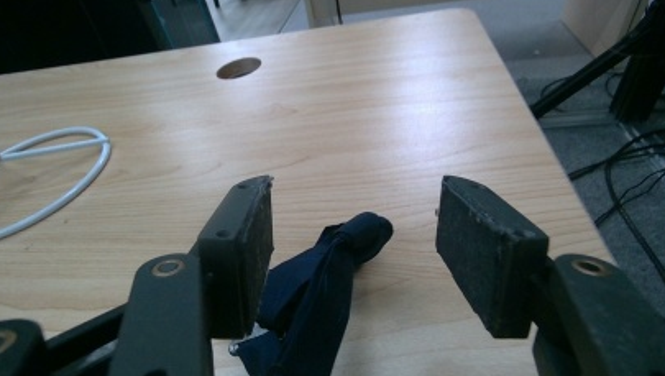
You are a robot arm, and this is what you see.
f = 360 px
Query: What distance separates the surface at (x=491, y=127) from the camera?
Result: 23.7 cm
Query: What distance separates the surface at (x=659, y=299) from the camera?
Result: 76.1 cm
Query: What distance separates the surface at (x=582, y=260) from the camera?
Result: 6.8 cm
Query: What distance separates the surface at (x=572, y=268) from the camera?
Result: 6.5 cm
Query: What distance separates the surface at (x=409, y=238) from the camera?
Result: 18.3 cm
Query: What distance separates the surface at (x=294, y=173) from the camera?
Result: 23.6 cm
